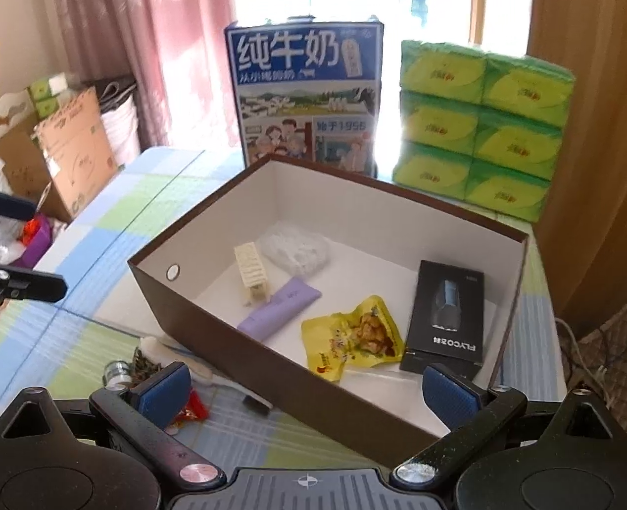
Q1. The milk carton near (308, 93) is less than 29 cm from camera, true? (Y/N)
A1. N

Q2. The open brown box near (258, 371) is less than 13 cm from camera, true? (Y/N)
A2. N

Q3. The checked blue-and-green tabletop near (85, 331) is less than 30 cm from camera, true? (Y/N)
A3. N

